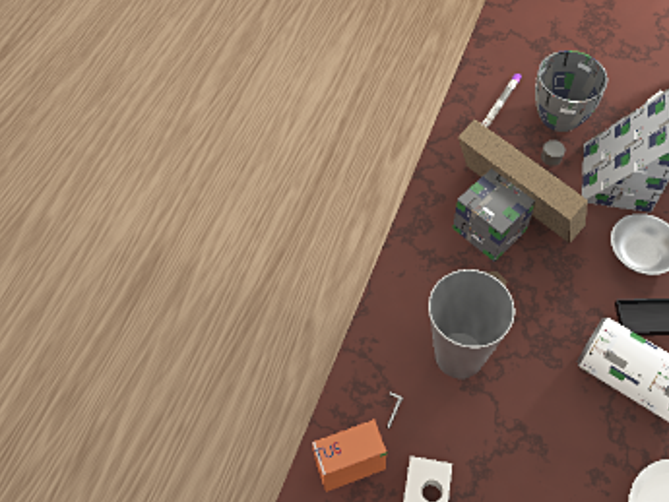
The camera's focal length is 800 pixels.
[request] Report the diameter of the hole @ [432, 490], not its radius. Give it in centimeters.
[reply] ~2.3 cm.
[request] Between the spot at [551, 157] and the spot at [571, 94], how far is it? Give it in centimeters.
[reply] ~12.6 cm.
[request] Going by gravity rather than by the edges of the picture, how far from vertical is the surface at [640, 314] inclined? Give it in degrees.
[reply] ~89°.
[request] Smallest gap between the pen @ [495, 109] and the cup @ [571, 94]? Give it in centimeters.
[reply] ~4.4 cm.
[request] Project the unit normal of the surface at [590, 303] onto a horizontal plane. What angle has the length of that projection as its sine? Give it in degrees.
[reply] ~0°.
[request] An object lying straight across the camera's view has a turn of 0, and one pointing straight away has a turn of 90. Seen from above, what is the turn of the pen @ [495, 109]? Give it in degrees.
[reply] ~57°.
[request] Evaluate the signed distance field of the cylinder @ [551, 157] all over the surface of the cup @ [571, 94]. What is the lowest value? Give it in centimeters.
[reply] ~2.5 cm.
